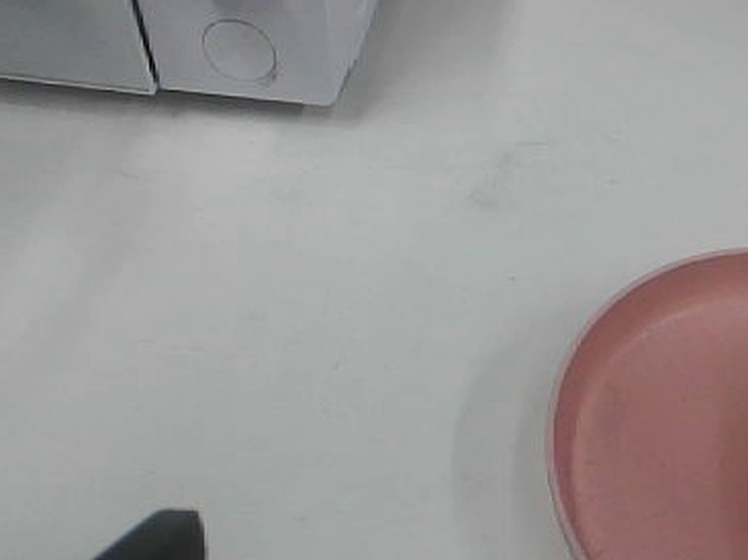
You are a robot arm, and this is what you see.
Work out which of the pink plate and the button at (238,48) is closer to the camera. pink plate
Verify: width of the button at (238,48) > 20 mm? yep
